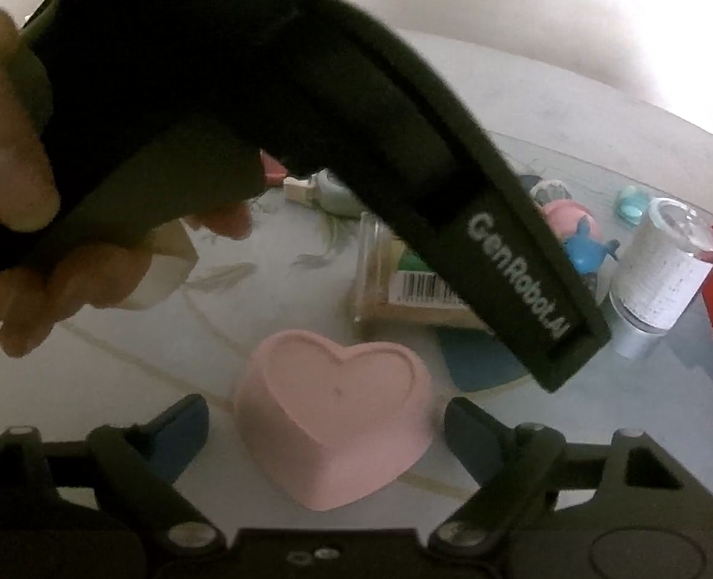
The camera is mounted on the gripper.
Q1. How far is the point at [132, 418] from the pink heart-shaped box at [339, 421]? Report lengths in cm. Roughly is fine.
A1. 10 cm.

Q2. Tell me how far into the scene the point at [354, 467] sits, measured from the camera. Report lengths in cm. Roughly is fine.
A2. 12 cm.

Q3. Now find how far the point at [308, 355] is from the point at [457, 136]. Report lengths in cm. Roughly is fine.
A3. 8 cm.

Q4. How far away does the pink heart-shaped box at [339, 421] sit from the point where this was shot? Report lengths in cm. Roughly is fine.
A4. 12 cm.

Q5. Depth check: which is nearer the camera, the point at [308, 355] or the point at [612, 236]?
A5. The point at [308, 355].

